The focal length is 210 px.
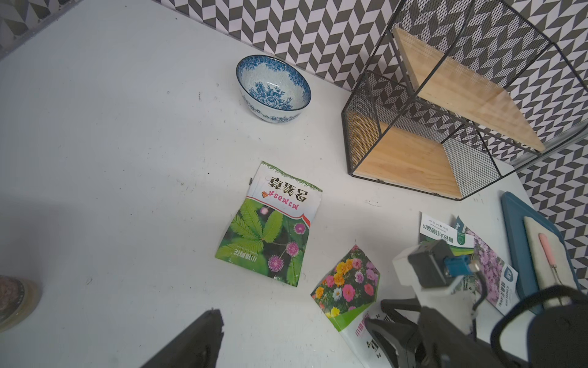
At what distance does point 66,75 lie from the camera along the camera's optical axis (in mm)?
278

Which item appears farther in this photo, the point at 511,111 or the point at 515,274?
the point at 515,274

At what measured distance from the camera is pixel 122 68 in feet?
1.018

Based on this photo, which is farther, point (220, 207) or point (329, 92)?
point (329, 92)

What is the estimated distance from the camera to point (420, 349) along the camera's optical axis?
0.196 meters

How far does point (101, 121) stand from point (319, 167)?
0.312 metres

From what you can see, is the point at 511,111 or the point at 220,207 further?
the point at 511,111

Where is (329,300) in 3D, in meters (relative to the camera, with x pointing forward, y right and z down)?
(0.270, 0.031, 0.132)

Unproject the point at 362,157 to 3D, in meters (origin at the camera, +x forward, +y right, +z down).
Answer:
(0.353, 0.098, -0.056)

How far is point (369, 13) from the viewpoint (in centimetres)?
41.5

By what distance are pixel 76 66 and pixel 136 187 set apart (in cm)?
20.3

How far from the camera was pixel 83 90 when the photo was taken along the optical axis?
27.8 cm

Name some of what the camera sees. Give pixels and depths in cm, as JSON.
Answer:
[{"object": "green mimosa seed bag", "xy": [270, 230], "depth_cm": 28.1}, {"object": "shelf", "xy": [414, 159], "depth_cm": 47.3}]

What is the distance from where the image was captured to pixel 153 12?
1.292ft

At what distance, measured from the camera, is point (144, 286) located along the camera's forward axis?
20.7 centimetres

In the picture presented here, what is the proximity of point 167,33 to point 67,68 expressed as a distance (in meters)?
0.164

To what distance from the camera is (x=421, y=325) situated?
0.086 metres

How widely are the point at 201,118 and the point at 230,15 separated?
0.849ft
